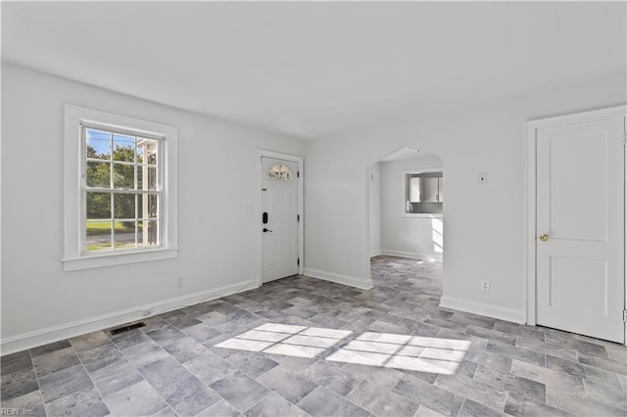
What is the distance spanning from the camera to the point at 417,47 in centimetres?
239

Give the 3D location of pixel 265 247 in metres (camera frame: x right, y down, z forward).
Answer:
(-0.81, 0.65, 5.07)

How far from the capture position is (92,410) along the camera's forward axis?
196 centimetres

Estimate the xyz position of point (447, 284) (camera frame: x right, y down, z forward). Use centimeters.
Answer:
(174, 99, 395)

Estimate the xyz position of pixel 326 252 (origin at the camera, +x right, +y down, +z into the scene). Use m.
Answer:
(0.23, 0.77, 5.38)

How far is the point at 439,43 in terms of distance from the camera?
2.33m

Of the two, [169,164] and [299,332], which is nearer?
[299,332]

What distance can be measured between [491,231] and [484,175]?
2.21 ft

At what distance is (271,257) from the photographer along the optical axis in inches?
204

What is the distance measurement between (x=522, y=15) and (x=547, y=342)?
285 cm

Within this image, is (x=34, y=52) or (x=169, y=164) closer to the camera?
(x=34, y=52)

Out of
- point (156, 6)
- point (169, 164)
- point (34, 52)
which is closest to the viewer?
point (156, 6)

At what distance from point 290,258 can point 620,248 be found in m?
4.30

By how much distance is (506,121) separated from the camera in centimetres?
349

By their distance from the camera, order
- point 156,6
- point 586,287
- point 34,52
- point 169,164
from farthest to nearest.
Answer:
point 169,164
point 586,287
point 34,52
point 156,6

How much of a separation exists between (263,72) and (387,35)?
1.18m

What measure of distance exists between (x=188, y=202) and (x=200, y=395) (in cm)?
248

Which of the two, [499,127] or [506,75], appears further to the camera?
[499,127]

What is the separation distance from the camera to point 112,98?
3.29 meters

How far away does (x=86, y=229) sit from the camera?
3158mm

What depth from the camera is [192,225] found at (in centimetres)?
403

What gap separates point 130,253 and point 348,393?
2784 millimetres

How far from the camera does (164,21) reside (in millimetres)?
2049
